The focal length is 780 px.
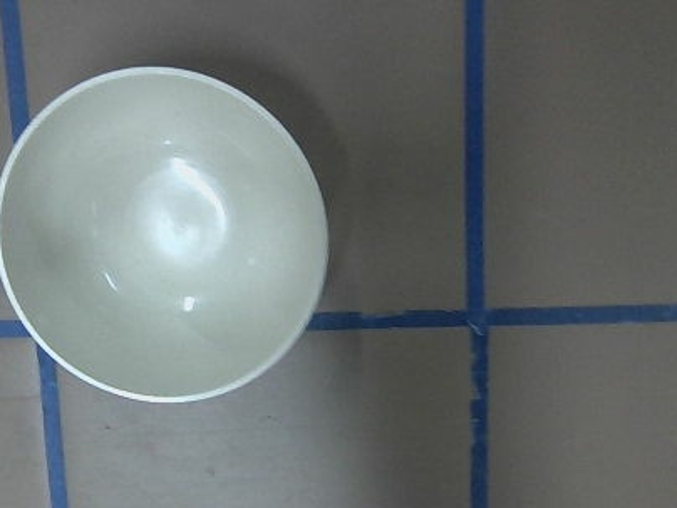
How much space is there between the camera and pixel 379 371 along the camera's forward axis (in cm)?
43.8

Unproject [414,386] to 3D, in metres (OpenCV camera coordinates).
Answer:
(0.043, 0.075, 0.440)

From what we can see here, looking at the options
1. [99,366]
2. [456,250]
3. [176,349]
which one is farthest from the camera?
[456,250]

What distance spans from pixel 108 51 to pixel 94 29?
0.042 ft

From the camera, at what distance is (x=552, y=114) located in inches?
16.71

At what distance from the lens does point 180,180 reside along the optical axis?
41.4cm

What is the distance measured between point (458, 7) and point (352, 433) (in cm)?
23.8

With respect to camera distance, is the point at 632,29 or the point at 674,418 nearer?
the point at 632,29

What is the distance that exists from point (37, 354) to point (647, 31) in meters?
0.372

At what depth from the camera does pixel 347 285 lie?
1.418ft

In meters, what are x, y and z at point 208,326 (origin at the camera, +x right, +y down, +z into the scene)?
(-0.070, 0.039, 0.413)

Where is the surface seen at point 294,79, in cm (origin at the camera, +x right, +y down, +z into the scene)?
(-2.4, -9.2, 41.5)

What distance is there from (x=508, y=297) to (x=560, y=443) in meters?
0.091

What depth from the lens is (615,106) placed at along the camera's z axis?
42.6 centimetres

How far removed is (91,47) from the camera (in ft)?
1.333

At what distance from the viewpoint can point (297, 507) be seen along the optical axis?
0.445 m

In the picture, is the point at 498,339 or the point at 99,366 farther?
the point at 498,339

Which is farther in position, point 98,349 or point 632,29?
point 632,29

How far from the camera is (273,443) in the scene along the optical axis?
0.440m

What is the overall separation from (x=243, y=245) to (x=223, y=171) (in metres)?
0.041

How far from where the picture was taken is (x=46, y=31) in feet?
1.321

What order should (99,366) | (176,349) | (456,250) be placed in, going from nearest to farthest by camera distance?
(99,366)
(176,349)
(456,250)

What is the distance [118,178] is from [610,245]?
0.880 ft
